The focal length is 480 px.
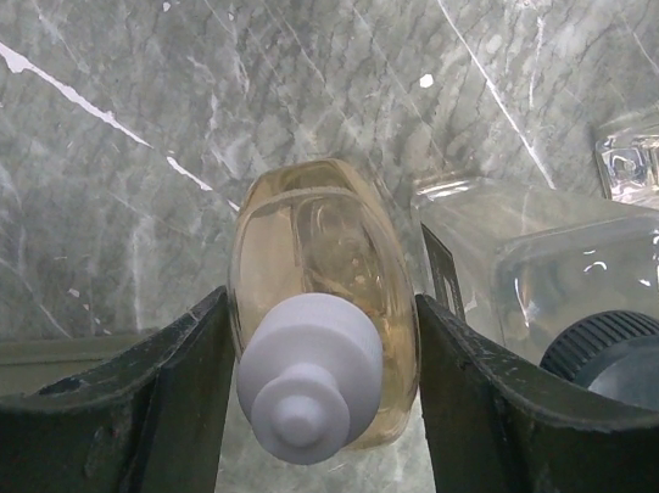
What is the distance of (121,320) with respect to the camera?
0.290 meters

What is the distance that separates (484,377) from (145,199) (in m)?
0.237

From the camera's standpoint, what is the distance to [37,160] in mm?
273

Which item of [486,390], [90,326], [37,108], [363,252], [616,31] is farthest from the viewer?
[90,326]

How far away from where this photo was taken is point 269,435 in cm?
9.6

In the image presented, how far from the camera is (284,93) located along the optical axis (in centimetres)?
26.0

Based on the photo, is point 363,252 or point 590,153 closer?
point 363,252

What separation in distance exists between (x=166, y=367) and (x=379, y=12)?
8.85 inches

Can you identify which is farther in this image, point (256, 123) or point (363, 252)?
point (256, 123)

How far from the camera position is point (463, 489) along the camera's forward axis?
9.5 centimetres

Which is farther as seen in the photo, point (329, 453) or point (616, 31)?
point (616, 31)

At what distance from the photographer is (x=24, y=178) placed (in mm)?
276

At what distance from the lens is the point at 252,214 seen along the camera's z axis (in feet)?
0.439

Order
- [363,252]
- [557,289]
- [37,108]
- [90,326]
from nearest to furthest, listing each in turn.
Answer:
[557,289] < [363,252] < [37,108] < [90,326]

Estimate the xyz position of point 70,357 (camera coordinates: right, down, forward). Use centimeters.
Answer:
(-15.6, 6.7, 28.7)

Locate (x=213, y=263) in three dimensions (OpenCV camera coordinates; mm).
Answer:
(-68, 10, 280)

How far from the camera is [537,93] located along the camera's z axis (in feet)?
0.832

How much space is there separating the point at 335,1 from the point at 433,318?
19.6 centimetres

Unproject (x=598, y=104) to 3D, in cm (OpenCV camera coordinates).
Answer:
(14.5, -7.7, 25.3)

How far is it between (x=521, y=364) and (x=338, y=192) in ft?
0.217

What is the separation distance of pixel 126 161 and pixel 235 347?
182 millimetres

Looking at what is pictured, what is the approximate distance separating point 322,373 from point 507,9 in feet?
0.761

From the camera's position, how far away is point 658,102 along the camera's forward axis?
0.252 metres
